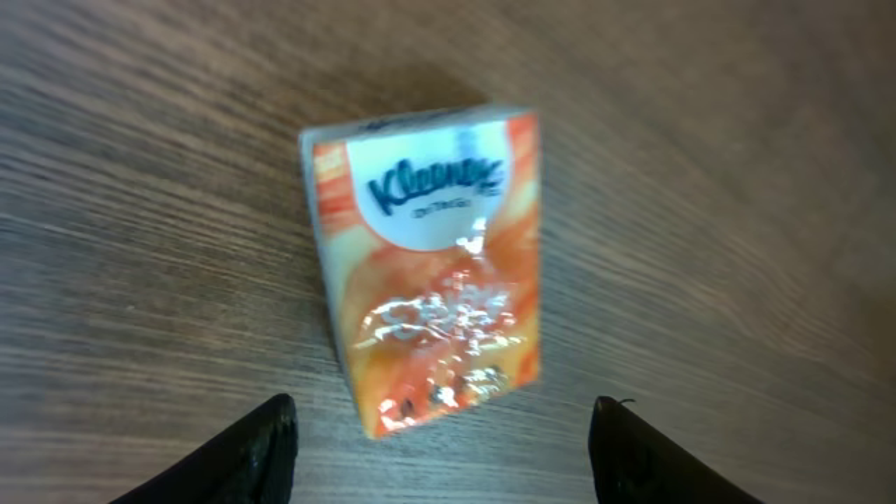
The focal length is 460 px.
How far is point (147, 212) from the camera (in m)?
0.098
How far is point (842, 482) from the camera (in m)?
0.364
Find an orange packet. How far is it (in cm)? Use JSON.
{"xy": [424, 186], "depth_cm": 9.6}
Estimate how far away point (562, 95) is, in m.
0.134
